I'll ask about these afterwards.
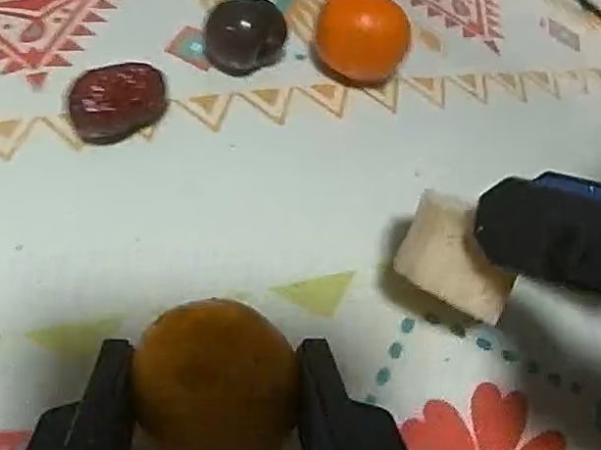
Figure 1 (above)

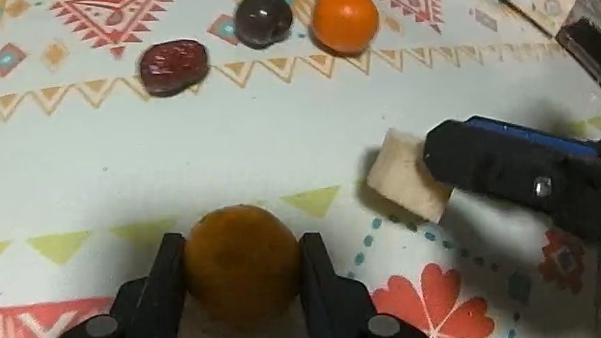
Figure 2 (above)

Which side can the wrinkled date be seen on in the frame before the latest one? left
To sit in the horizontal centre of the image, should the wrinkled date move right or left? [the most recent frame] right
